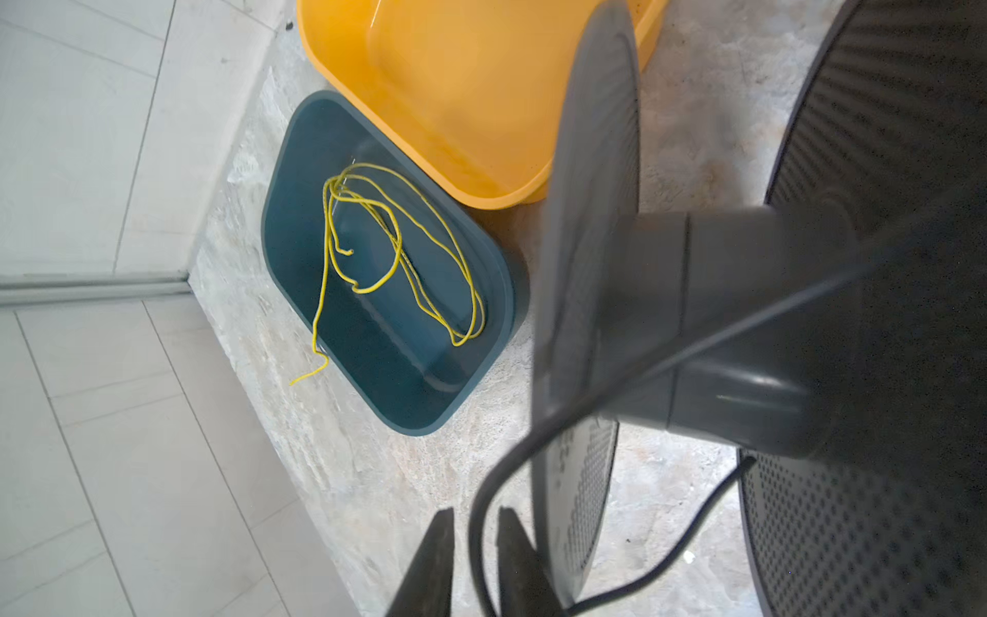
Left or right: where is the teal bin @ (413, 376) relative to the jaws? Left, judging by the image.
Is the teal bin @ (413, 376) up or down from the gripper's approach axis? You'd move down.
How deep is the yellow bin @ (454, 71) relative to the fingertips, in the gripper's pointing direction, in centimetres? Approx. 26.1 centimetres.
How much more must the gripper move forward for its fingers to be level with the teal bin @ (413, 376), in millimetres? Approx. 207 millimetres.
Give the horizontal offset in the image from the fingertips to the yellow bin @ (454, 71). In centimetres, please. 1.4 centimetres left, approximately.
